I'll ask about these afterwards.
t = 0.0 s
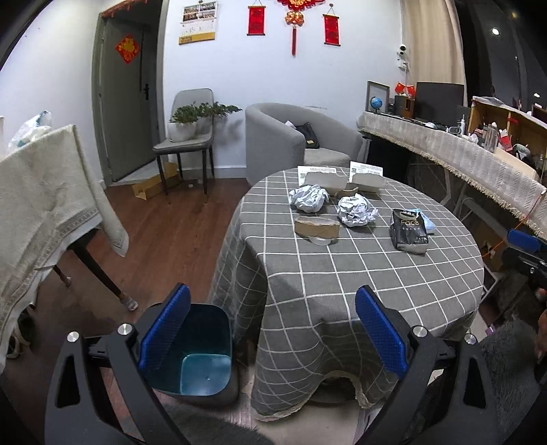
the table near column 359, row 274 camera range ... 8.8 in.
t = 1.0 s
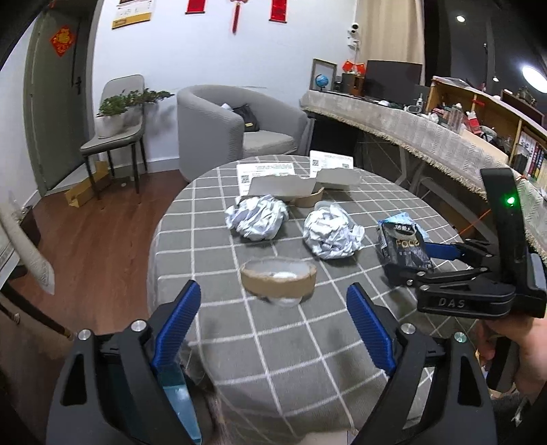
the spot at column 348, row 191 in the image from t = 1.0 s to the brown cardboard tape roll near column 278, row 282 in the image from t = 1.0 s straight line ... 10.0 in.
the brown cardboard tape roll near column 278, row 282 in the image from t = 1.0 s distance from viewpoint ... 5.9 in.
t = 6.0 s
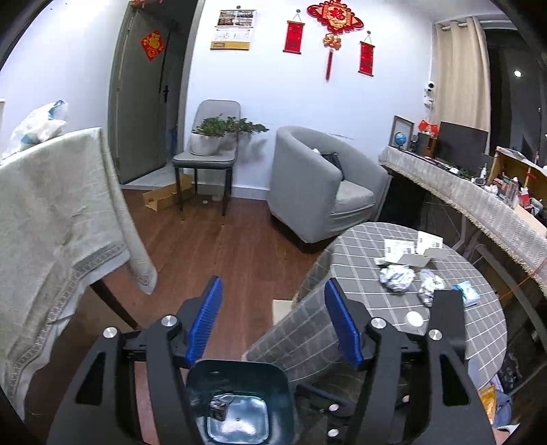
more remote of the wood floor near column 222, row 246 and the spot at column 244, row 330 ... The wood floor near column 222, row 246.
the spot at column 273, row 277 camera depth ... 40.7 in.
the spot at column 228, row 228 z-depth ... 54.1 in.
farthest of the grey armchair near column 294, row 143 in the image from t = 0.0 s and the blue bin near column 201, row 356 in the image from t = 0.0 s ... The grey armchair.
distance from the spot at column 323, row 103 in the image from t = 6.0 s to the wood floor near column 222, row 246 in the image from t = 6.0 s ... 52.0 in.
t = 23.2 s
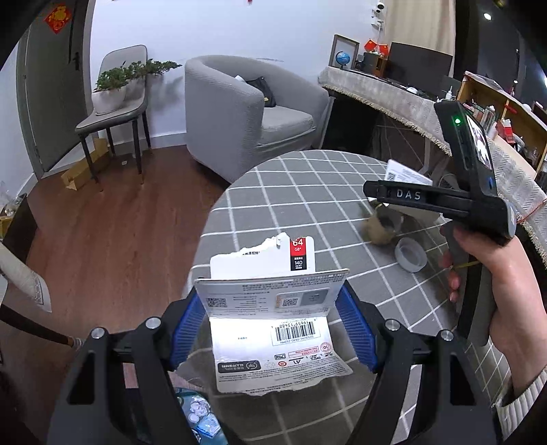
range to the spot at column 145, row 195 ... 37.7 in.
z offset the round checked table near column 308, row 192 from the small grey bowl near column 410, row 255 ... 2.2 in.
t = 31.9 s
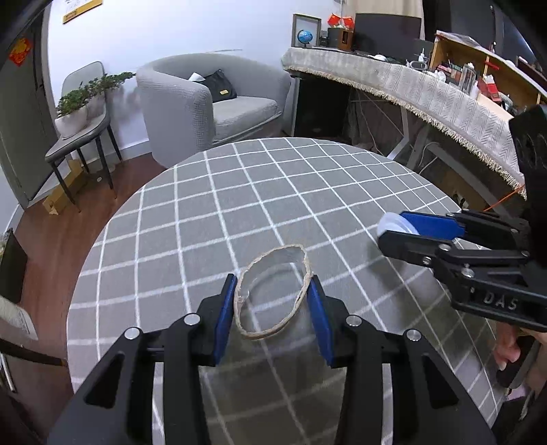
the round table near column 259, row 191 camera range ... 8.3 in.
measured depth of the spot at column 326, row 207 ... 7.9 in.
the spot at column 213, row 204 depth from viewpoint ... 7.7 in.
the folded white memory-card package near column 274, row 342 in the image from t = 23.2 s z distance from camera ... 4.2 in.
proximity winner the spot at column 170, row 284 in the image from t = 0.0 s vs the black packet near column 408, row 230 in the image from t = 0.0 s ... The black packet near column 408, row 230 in the image from t = 0.0 s.
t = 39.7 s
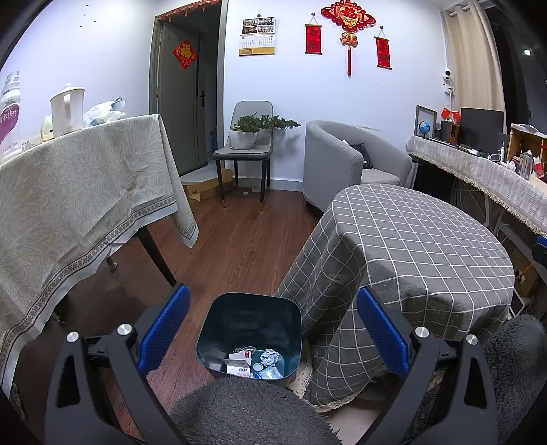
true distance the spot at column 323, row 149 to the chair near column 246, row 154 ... 20.7 in.
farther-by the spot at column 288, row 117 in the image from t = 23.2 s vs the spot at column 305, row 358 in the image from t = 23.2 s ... 34.5 in.
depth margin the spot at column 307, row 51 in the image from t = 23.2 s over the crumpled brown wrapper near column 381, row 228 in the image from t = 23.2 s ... 37.0 in.
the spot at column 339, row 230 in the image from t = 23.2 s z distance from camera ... 8.0 in.
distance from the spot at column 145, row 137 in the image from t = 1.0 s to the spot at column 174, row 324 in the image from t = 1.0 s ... 67.0 in.
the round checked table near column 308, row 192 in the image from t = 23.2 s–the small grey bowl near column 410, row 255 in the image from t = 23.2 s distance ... 5.4 in.
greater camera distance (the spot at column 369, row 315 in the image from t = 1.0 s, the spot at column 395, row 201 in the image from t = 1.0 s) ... The spot at column 395, row 201 in the image from t = 1.0 s.
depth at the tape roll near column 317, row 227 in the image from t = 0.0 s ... 10.3 in.
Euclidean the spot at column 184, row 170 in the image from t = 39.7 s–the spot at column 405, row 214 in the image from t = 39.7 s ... 101.9 in.
